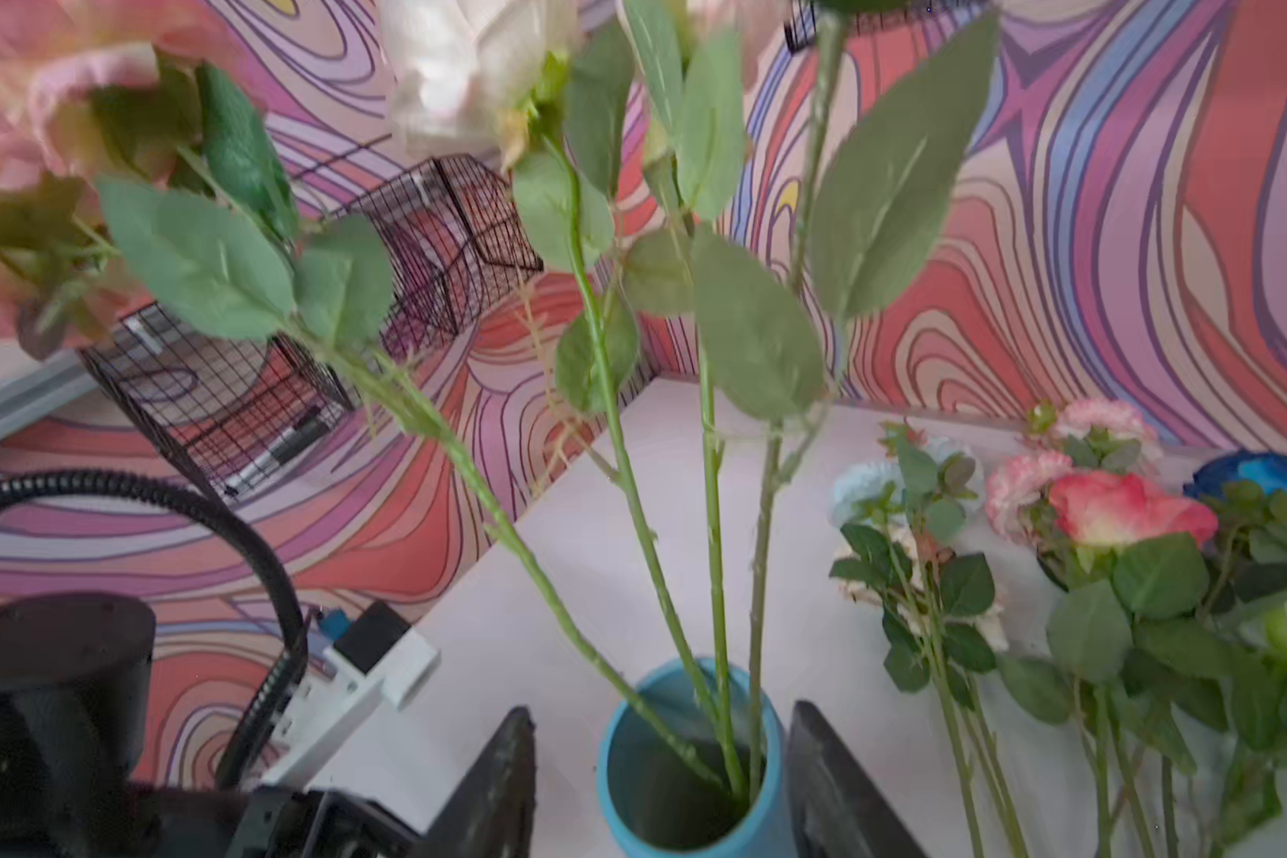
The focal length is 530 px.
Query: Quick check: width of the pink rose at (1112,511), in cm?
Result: 4.4 cm
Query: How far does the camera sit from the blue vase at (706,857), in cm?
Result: 17.2 cm
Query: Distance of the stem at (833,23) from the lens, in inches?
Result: 5.0 in
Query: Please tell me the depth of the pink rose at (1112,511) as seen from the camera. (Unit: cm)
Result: 36.7 cm
